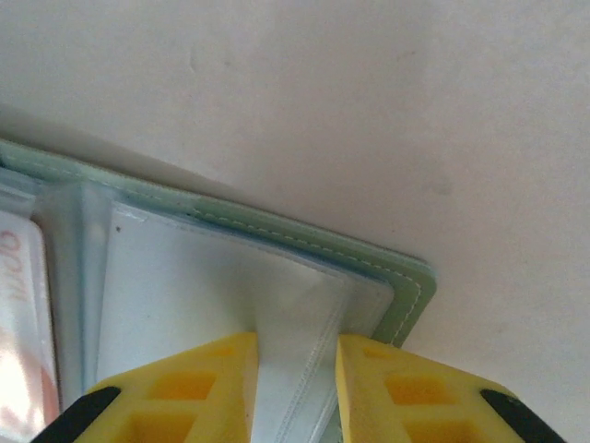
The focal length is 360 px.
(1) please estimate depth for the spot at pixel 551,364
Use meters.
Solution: It's roughly 0.092 m from the lens.
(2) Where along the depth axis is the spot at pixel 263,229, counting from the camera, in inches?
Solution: 3.4 in or so.
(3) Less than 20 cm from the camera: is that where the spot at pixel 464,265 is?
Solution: Yep
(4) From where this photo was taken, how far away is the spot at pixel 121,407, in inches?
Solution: The spot at pixel 121,407 sits about 2.3 in away.
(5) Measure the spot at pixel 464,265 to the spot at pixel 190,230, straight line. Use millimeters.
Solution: Close to 64 mm.
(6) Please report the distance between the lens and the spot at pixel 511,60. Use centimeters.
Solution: It's 6.5 cm away.
